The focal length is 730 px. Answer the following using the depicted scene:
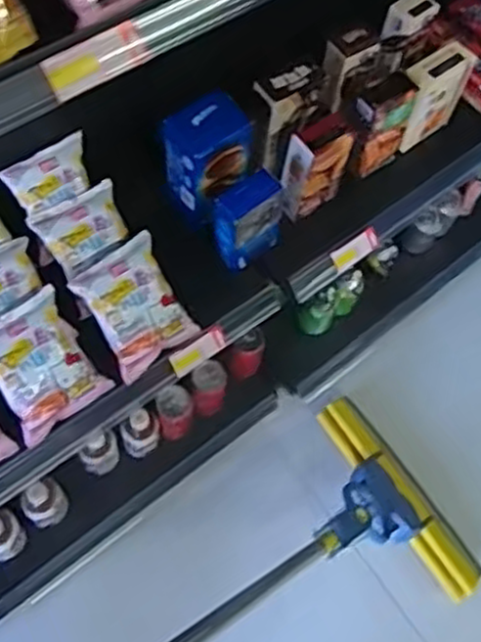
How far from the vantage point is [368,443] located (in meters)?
1.43

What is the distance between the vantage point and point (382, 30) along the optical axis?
3.690 ft

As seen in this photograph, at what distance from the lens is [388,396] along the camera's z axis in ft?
5.02

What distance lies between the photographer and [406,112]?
1.12m

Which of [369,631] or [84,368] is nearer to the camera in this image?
[84,368]

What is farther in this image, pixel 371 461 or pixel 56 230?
pixel 371 461

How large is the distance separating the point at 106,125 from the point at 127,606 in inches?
32.35

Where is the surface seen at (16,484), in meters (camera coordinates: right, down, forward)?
(-0.302, 0.211, 1.029)

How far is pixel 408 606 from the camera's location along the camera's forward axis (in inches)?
54.18

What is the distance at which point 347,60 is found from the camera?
108.0 centimetres

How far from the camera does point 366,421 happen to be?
147.5cm

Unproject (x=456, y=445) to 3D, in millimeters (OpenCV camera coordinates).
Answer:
(418, 229, 1516)

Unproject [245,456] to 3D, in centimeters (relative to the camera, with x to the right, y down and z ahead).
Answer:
(0.8, 24.2, 144.8)

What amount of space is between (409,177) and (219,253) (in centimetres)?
37.5

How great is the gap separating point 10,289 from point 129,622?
64.4 centimetres

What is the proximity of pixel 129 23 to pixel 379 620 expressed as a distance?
115.7cm

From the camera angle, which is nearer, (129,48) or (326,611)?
(129,48)

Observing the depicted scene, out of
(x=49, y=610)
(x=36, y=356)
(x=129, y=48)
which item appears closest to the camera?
(x=129, y=48)

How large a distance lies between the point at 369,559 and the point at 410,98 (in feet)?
2.48

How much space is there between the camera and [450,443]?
1515 mm

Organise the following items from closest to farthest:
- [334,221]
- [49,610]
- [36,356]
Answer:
1. [36,356]
2. [334,221]
3. [49,610]

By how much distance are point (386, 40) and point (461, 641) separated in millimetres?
1028

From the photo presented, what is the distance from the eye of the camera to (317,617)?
139.0cm
